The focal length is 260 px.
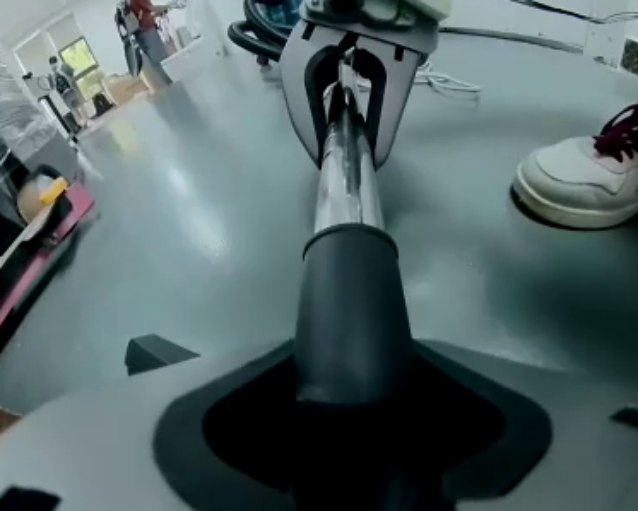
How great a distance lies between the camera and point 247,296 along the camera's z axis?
24.5 centimetres

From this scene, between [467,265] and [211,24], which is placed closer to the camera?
[467,265]

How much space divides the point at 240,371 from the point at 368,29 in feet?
0.70

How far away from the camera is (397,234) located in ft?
0.78

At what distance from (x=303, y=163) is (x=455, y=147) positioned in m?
0.21

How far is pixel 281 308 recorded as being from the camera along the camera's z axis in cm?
22.7

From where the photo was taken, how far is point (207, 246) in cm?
30.2

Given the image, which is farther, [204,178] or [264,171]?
[204,178]

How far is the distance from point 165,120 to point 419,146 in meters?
0.87

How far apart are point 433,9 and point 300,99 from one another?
114 millimetres

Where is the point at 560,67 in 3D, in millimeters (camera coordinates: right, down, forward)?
(588, -448, 363)

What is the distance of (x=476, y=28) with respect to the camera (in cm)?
58.3

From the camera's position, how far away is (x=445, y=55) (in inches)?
20.35

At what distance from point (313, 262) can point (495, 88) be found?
1.728 feet

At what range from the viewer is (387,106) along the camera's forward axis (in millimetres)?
163

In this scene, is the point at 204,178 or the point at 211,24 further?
the point at 211,24

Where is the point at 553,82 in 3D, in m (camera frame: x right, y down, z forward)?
(0.481, -0.346, 0.328)

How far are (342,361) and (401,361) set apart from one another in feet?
0.06

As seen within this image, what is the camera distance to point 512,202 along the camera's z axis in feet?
0.71

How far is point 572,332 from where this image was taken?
0.14 meters

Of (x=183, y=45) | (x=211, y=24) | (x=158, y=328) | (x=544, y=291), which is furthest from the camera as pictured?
(x=183, y=45)

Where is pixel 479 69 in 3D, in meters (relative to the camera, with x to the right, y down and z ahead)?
(0.362, -0.421, 0.423)

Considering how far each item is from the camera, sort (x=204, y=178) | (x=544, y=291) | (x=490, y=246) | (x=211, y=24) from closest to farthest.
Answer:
(x=544, y=291) < (x=490, y=246) < (x=204, y=178) < (x=211, y=24)
